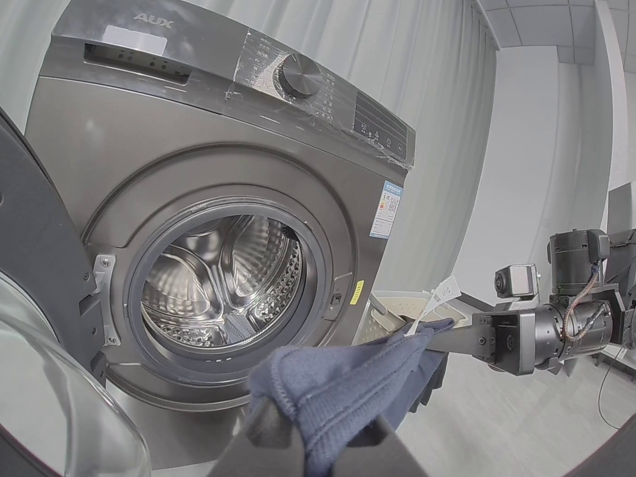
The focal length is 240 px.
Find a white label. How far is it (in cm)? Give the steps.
Position in the image: (391, 192)
Edge pixels: (378, 238), (394, 184)
Span in pixels = √((394 − 378)² + (238 − 184)²) = 56 px
Real span ≈ 11.3 cm
Distance from the camera = focal length × real span / span in pixels = 240 × 11.3 / 56 = 48.4 cm
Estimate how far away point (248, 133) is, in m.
0.275
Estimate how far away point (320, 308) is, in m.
0.439
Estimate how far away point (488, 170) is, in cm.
199.9
